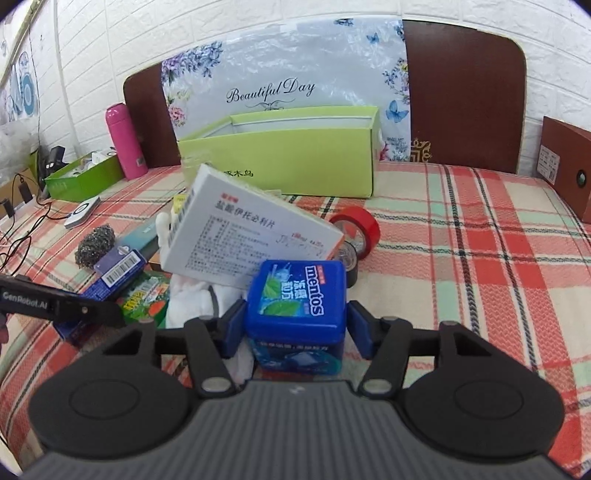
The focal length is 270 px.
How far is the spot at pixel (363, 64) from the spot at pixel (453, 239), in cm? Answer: 30.5 centimetres
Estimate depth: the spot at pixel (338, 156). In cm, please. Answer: 30.7 centimetres
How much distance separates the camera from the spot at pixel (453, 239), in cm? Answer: 25.3 centimetres
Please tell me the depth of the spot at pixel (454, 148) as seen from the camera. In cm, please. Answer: 39.0 centimetres
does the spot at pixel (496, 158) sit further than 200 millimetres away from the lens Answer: yes
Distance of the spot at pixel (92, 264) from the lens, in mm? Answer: 280 millimetres
